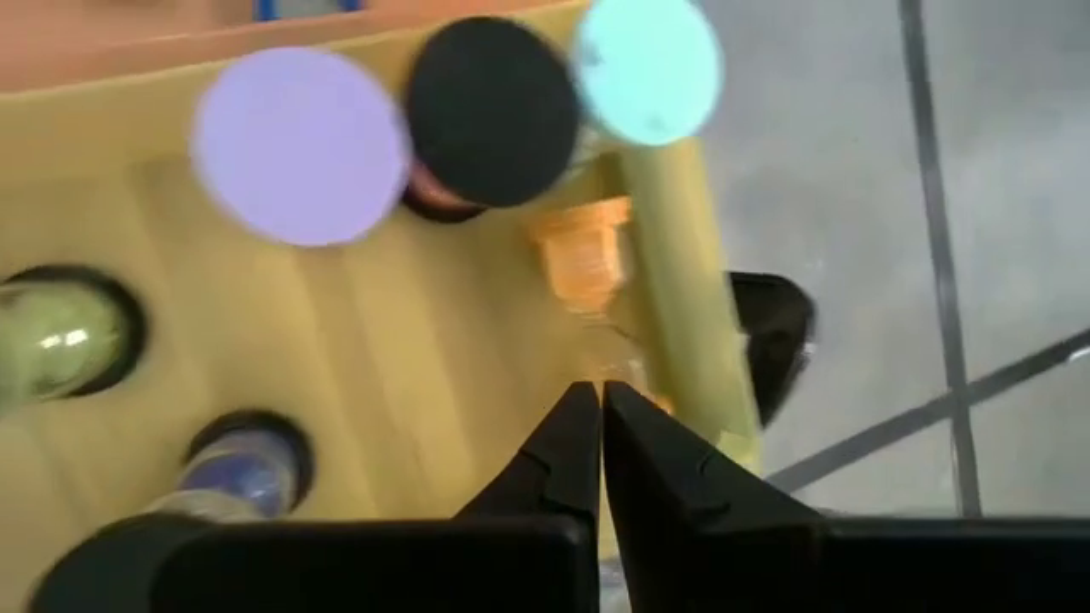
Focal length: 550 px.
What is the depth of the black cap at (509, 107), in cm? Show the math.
Actual size ≈ 4.2 cm
Edges: (409, 128), (574, 95)
Size in pixels = √((574 - 409)² + (128 - 95)²) = 168 px
Distance = focal length × actual size / size in pixels = 550 × 4.2 / 168 = 13.8 cm
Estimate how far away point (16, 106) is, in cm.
13.4
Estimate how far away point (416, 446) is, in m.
0.236
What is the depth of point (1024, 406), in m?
1.696
